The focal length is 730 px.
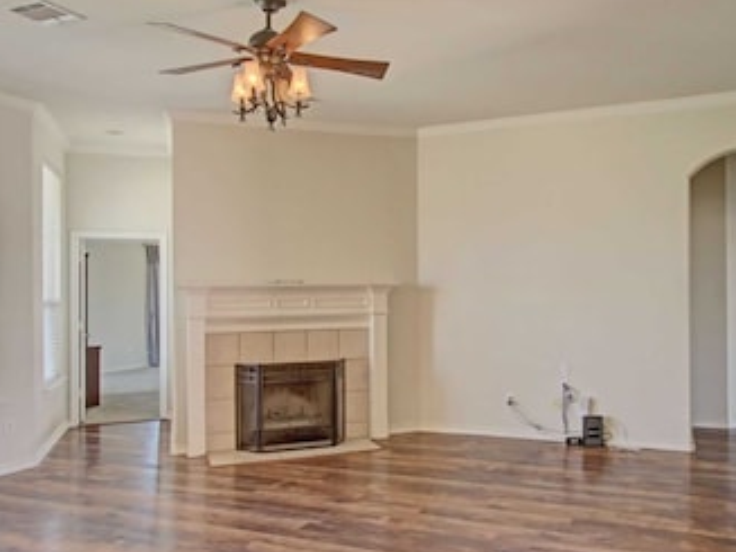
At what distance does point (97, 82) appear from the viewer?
5.66 m

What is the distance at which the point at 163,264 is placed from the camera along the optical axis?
7.96 m

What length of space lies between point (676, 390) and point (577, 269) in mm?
1352

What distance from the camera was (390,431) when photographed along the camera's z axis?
276 inches

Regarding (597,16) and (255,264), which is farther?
(255,264)

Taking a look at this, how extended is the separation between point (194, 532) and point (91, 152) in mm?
5092

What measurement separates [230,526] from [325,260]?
304 cm

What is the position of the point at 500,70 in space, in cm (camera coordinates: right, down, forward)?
(97, -147, 521)

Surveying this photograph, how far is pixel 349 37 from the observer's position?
14.9 feet

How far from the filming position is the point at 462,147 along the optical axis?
23.0 ft

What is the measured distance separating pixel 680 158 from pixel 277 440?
14.0 ft

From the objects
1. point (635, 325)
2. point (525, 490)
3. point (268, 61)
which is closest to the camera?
point (268, 61)

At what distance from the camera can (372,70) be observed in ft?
12.4

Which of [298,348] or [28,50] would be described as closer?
[28,50]

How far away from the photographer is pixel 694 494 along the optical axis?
15.3 feet

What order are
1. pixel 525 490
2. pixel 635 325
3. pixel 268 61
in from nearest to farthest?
pixel 268 61 → pixel 525 490 → pixel 635 325

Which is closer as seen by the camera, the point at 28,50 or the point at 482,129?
the point at 28,50

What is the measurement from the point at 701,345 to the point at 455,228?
269 cm

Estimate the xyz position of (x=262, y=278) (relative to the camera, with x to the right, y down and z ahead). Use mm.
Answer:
(-943, 27, 6773)

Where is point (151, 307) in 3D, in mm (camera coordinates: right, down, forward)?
(-3682, 559, 12971)

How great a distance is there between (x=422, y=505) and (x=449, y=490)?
1.34 feet

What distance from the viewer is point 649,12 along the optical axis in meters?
4.03

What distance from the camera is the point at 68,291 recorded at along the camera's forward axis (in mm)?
7874
